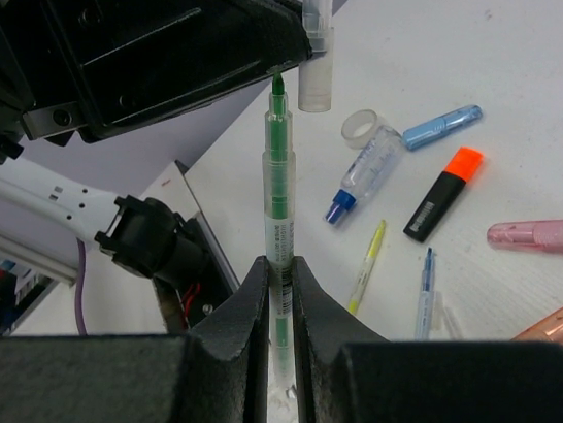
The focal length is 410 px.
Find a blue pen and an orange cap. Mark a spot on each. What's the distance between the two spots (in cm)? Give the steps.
Blue pen: pixel (439, 127), depth ~ 43.8 cm
Orange cap: pixel (467, 159), depth ~ 39.5 cm
Difference in the image plane ~ 4.1 cm
Depth difference = 43.8 - 39.5 = 4.3 cm
Total distance = sqrt(difference in the image plane**2 + depth difference**2) = sqrt(4.1**2 + 4.3**2) = 5.9 cm
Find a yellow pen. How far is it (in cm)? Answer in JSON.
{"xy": [362, 282], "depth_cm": 40.6}
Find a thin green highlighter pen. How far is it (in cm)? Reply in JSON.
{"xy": [279, 163], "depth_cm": 11.8}
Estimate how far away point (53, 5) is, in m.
0.128
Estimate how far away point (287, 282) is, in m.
0.139
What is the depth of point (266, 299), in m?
0.101
